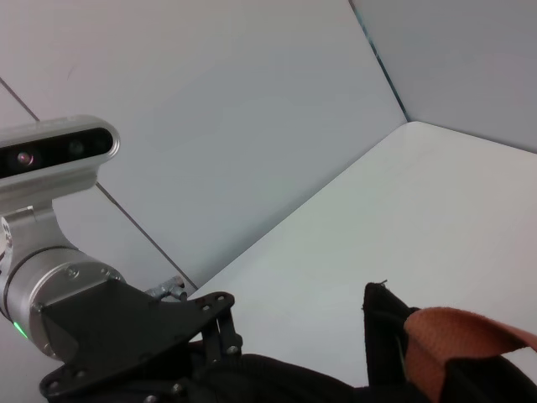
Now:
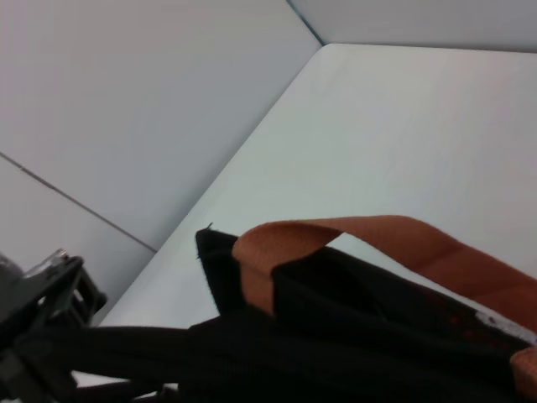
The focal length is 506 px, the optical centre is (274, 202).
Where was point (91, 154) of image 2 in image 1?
[160, 176]
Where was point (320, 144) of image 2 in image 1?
[393, 222]
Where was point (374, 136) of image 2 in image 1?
[455, 229]
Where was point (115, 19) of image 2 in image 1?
[217, 53]
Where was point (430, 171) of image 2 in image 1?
[516, 285]
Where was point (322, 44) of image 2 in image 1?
[408, 120]
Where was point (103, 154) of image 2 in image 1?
[171, 177]
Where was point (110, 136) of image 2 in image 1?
[182, 162]
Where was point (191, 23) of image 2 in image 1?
[288, 72]
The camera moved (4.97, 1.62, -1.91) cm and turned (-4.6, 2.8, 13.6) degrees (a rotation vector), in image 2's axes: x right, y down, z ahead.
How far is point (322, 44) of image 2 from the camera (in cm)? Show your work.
Match in image 1: (408, 120)
Lens distortion: small
Corrected for the turn = (408, 120) rotated by (4.6, -2.8, -13.6) degrees = (356, 52)
Parallax in x = 356 - 322 = 34 px
Pixels from centre = 356 - 274 = 82 px
Depth = (focal length × move right - pixels from centre × move ahead) / parallax = (506 × 4.97 - 82 × (-1.91)) / 34 = (2514.82 - (-156.62)) / 34 = 2671.44 / 34 = 78.6 cm
